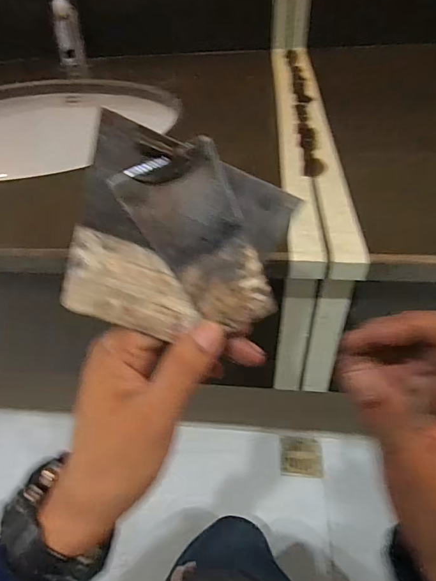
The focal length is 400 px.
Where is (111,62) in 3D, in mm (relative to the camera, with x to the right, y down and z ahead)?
(-206, -439, 754)

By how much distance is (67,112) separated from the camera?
72.2cm

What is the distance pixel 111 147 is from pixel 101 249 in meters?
0.051

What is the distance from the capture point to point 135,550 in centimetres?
88.3

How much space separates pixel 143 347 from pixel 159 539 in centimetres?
85.6

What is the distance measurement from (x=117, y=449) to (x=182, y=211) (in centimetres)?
12.5

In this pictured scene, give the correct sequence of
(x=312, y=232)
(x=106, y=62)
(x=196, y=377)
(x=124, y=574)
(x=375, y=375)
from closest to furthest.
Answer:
(x=375, y=375) < (x=196, y=377) < (x=312, y=232) < (x=106, y=62) < (x=124, y=574)

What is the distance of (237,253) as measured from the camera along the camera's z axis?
21.6 centimetres

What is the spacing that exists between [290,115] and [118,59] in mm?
447

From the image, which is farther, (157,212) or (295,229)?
(295,229)

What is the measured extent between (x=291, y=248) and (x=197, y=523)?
2.732 feet

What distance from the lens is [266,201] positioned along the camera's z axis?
21.4 cm

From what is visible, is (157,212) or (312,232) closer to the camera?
(157,212)

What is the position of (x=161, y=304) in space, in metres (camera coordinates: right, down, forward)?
(-0.031, 0.008, 0.218)

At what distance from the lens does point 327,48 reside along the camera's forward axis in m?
0.856

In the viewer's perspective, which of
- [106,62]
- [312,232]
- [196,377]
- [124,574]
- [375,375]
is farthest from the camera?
[124,574]

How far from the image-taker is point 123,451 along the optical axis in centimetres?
20.4

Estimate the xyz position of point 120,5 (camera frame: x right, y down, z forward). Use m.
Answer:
(-0.181, -0.530, 0.724)

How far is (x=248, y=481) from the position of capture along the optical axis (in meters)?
0.943

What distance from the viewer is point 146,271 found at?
0.212 metres

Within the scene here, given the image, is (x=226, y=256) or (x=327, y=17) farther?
(x=327, y=17)

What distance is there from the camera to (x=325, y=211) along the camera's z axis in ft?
1.123
